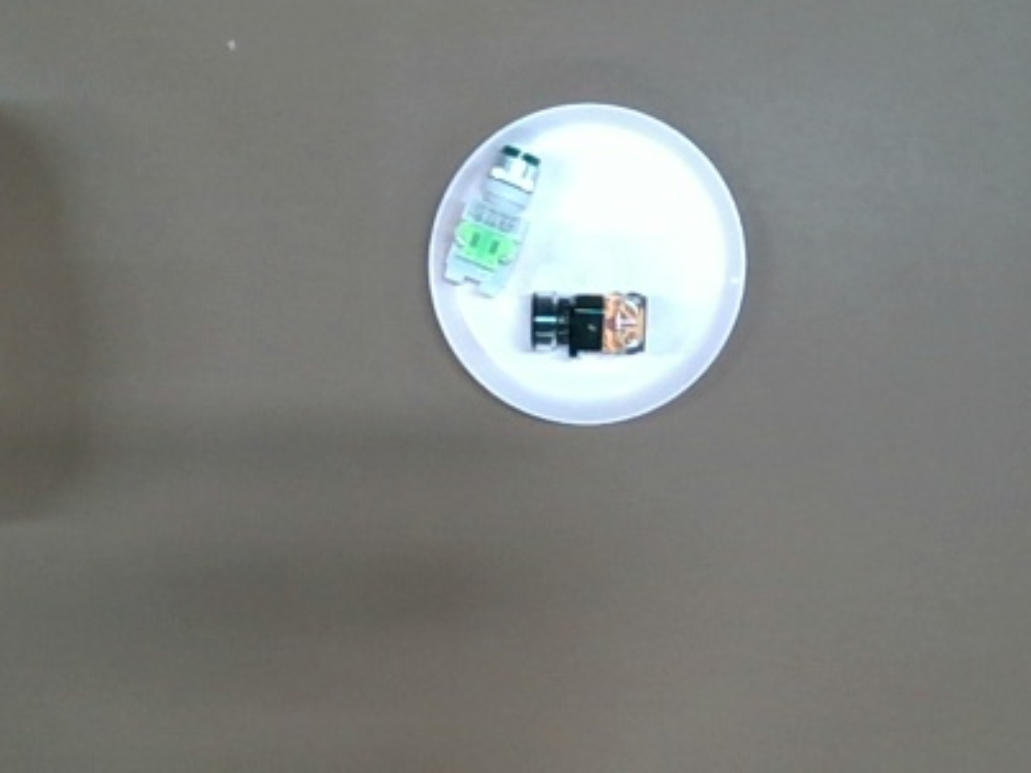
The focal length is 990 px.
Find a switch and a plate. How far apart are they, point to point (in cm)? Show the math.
Switch: pixel (593, 325), depth: about 58.4 cm
Plate: pixel (654, 195), depth: about 57.9 cm
Offset across the image: about 8.4 cm
Depth offset = 58.4 - 57.9 = 0.5 cm
Distance = sqrt(offset across the image^2 + depth offset^2) = sqrt(8.4^2 + 0.5^2) = 8.4 cm
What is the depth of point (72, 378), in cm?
61.1
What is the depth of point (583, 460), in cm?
61.1
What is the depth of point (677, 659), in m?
0.63
